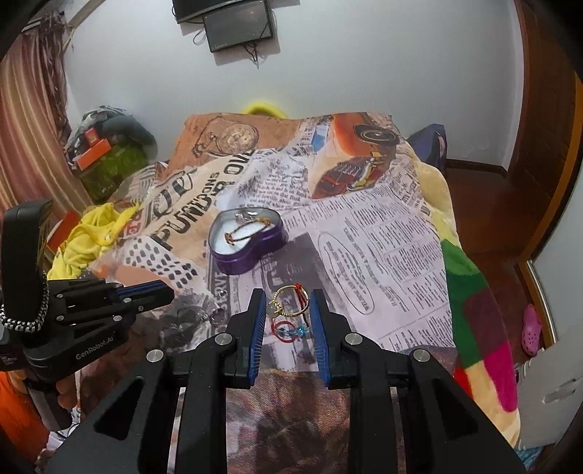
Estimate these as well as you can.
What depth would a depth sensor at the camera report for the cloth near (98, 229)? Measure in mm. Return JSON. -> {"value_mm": 526}
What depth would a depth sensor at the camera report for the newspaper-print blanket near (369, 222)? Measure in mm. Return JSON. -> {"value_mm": 293}
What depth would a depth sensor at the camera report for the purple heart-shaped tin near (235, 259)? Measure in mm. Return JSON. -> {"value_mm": 256}
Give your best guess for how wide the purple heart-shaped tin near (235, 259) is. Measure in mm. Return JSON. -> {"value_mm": 96}
